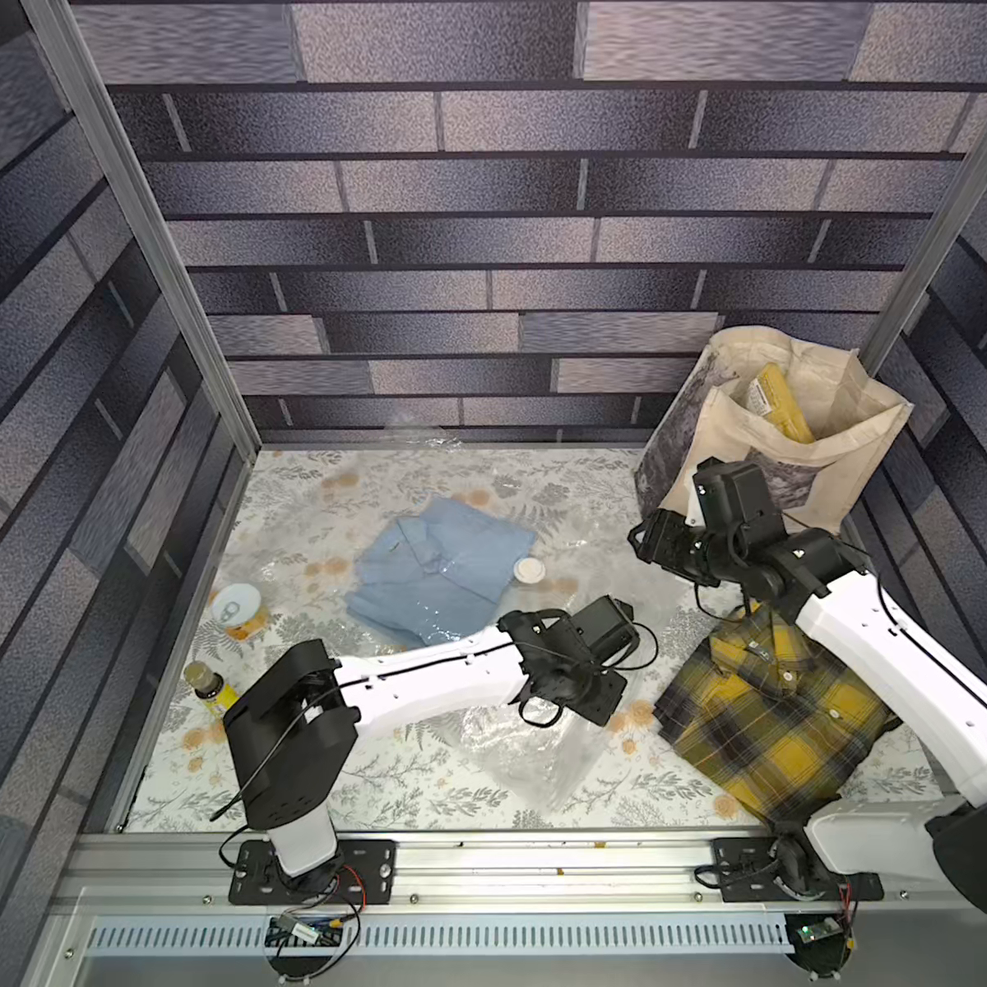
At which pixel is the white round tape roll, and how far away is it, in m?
(235, 605), 0.934 m
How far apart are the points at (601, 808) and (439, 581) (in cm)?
42.3
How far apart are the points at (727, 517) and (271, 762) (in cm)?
46.4
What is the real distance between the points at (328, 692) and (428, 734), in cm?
46.0
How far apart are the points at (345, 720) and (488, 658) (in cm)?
14.8
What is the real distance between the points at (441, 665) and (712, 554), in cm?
31.3
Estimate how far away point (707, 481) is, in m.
0.602
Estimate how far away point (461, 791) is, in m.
0.819
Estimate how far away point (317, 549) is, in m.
1.082
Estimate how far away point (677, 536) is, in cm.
69.8
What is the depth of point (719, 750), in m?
0.820
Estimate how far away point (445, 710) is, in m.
0.536
